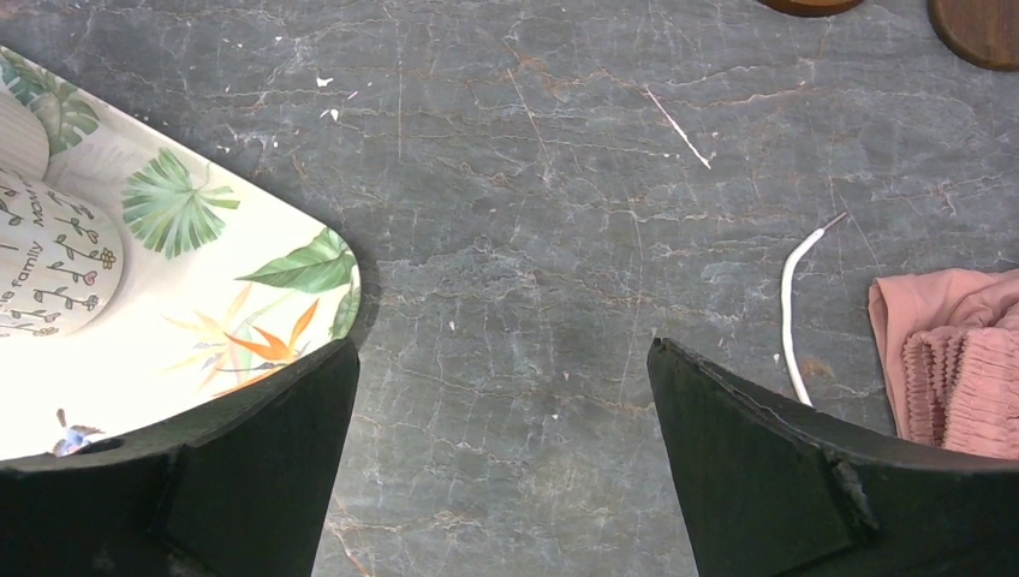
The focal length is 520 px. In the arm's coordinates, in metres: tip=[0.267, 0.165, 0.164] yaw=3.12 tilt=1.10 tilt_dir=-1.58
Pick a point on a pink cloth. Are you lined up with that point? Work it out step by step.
Pink cloth: pixel (942, 313)
Going straight down, the gripper lands at: (509, 375)
Offset right in the picture ≈ 0.245 m
Offset up in the picture ≈ 0.033 m
Picture right, in the arm's axes = (cos(yaw), sin(yaw)) = (cos(3.12), sin(3.12)) = (-1.000, 0.022)
Picture up, in the arm's axes = (-sin(yaw), cos(yaw)) = (-0.022, -1.000)
Move = offset right × picture right + offset up × picture up = 0.245 × (-1.000, 0.022) + 0.033 × (-0.022, -1.000) = (-0.246, -0.028) m
Target = tip + move = (0.267, 0.165) + (-0.246, -0.028) = (0.021, 0.137) m
Length of the move = √((-0.246)² + (-0.028)²) = 0.248 m
Lined up (within 0.02 m)? 0.248 ≥ 0.02, so no
